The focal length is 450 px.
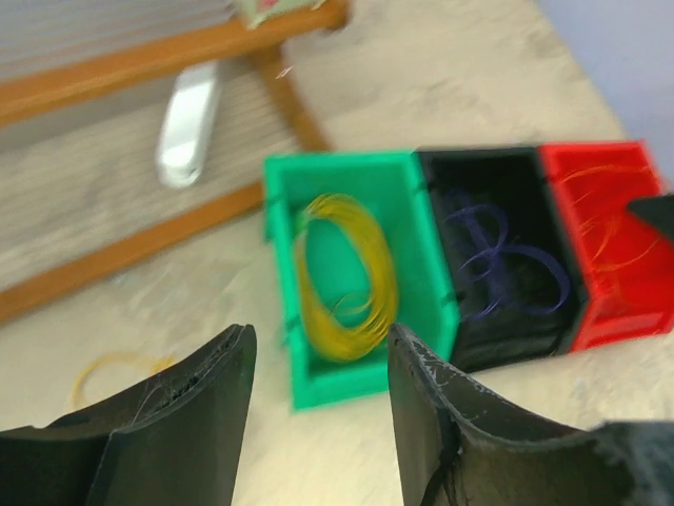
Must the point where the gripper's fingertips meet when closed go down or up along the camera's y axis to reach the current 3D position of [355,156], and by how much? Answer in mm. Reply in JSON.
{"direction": "up", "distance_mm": 100}

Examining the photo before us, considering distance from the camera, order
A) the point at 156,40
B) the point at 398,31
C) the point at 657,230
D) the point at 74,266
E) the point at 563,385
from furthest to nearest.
1. the point at 398,31
2. the point at 563,385
3. the point at 657,230
4. the point at 74,266
5. the point at 156,40

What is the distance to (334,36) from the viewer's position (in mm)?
488

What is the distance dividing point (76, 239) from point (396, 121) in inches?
12.39

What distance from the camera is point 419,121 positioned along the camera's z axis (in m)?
0.474

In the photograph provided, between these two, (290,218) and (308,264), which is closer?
(290,218)

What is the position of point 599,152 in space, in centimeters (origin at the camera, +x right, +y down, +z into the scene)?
(24.3, -9.3, 41.2)

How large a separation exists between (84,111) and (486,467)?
1.463 ft

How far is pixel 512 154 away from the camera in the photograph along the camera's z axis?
383 mm

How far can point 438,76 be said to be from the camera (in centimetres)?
50.1

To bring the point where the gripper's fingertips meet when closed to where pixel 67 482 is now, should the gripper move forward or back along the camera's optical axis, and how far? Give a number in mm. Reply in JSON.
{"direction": "back", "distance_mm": 99}

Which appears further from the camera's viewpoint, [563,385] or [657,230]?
[563,385]

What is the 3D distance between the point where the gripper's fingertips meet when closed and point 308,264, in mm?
244

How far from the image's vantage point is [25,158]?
37.3 cm

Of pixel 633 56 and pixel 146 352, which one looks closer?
pixel 146 352

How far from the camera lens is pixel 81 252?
35.8 cm

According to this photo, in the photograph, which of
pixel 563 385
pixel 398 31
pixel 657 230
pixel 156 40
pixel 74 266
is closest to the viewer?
pixel 156 40

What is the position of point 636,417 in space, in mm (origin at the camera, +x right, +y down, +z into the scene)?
(281, 155, 415)

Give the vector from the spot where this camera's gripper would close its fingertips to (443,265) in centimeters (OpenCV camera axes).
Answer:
(8.5, -1.7, 18.6)

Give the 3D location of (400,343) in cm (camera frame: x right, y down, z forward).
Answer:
(1.7, 2.4, 12.1)

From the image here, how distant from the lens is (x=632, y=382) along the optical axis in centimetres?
42.6

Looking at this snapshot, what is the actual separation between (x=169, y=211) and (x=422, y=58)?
0.323 m

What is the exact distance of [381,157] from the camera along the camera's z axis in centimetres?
35.3

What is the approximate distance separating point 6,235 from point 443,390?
0.383 metres

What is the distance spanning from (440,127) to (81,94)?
1.137ft

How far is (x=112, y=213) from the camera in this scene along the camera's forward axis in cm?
37.3

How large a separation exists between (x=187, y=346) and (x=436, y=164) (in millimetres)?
246
